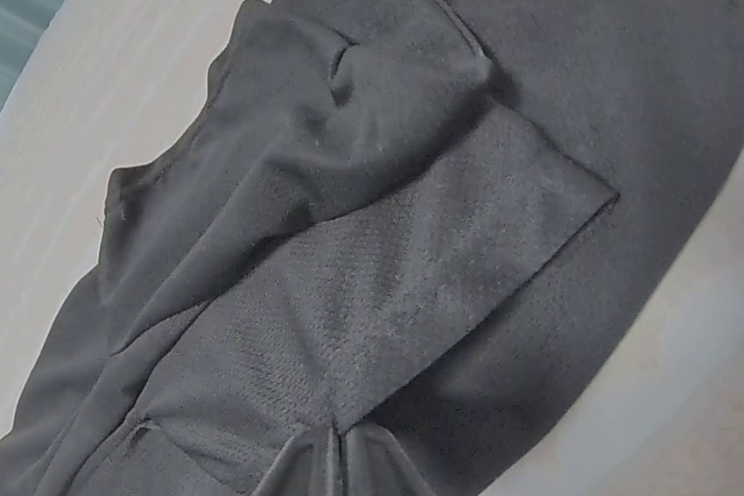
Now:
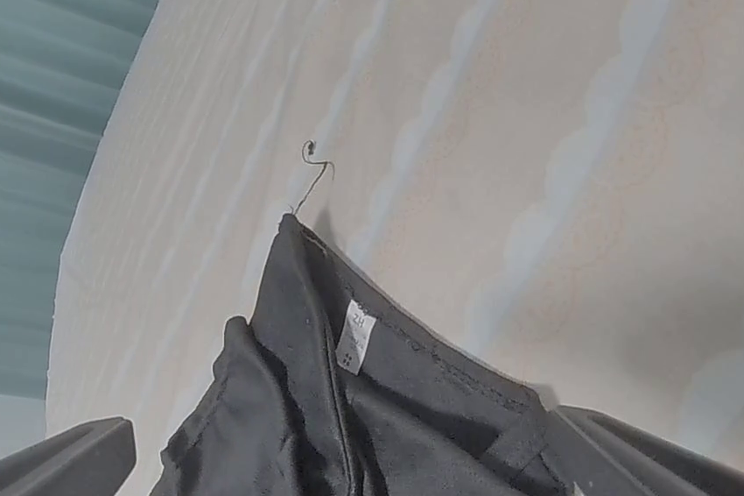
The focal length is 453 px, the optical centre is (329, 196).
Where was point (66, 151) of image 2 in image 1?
[8, 45]
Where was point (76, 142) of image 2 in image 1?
[20, 36]
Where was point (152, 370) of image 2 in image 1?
[60, 227]
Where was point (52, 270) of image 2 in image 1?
out of view
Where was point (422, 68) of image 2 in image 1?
out of view
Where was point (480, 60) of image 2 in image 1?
out of view
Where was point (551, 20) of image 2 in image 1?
out of view
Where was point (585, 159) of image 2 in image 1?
out of view
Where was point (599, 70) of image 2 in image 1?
out of view
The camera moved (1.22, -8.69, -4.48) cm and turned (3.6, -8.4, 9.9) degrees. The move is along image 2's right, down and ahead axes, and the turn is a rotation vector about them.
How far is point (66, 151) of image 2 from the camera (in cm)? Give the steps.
Match in image 1: (8, 45)
Lens distortion: too large to triangulate
Depth ≈ 154.3 cm
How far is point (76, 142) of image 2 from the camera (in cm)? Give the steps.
Match in image 1: (20, 36)
Lens distortion: too large to triangulate
Depth ≈ 154.3 cm
